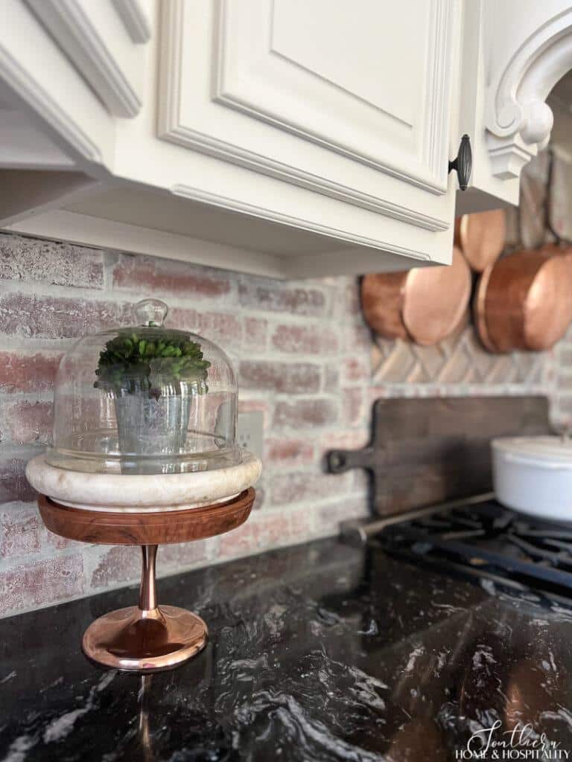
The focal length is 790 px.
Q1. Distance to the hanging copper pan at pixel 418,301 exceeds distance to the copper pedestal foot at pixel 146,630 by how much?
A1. 52.9 centimetres

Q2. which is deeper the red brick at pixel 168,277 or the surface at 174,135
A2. the red brick at pixel 168,277

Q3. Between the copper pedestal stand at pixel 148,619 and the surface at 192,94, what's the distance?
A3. 61.7 centimetres

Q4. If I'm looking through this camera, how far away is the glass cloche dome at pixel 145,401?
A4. 90.8 centimetres

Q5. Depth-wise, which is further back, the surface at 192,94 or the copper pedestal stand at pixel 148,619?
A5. the copper pedestal stand at pixel 148,619

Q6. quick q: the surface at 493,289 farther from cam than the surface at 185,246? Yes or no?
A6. yes

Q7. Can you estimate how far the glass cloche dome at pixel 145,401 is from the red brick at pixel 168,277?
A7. 31.8 centimetres

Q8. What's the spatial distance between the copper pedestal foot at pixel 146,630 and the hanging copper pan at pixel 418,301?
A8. 81.7 centimetres

